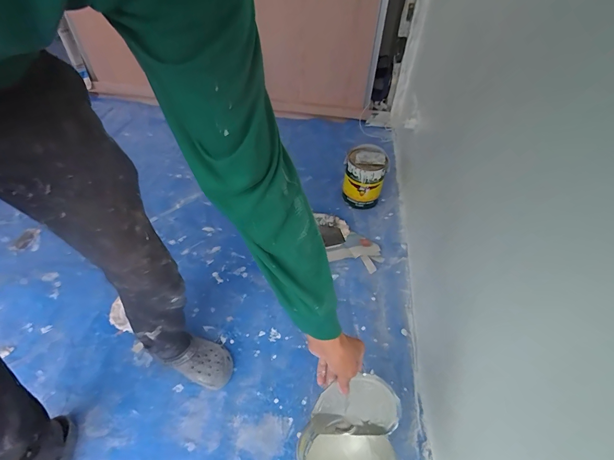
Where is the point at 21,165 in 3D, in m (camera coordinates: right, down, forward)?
(-0.372, -0.084, 0.421)

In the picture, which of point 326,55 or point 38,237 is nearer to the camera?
point 38,237

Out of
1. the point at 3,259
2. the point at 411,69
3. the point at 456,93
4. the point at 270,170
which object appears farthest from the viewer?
the point at 411,69

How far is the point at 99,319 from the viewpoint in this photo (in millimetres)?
970

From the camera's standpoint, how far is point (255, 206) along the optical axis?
0.350 m

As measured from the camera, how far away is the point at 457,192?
46.87 inches

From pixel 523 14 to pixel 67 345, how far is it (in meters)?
1.325

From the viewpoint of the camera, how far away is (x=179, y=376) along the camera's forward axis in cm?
86.0

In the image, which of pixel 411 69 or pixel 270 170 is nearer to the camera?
pixel 270 170

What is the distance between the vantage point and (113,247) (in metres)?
0.485

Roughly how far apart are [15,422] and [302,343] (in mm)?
625

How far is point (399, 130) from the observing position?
1.619 metres

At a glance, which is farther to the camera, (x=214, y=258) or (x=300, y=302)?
(x=214, y=258)

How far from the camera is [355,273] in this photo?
1121 millimetres

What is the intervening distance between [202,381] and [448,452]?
2.621ft

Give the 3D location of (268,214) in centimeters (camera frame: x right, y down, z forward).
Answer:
(-4.3, -1.8, 36.0)

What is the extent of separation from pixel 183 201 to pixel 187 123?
1.121 metres

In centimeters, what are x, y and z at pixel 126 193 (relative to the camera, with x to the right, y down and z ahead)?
(-27.8, -5.6, 49.9)

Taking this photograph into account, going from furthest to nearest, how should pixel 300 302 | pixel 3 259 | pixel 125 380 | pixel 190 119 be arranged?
pixel 3 259 → pixel 125 380 → pixel 300 302 → pixel 190 119

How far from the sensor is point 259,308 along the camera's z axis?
101.5 cm

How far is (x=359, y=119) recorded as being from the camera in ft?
5.710

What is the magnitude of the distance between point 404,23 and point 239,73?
1.524 m

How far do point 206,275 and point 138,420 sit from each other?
43.9 cm
